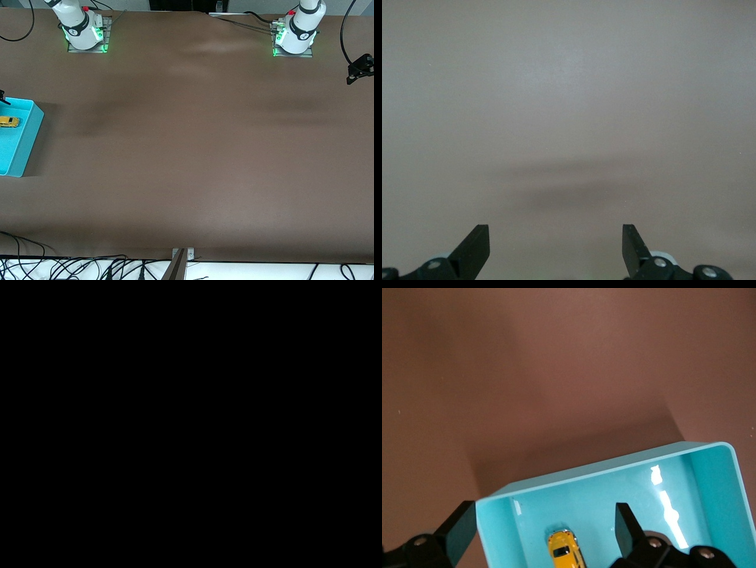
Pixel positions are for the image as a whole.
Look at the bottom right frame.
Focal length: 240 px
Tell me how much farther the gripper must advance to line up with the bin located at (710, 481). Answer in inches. roughly 6.3 in
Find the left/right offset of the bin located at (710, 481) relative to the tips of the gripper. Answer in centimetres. 21.8 cm right
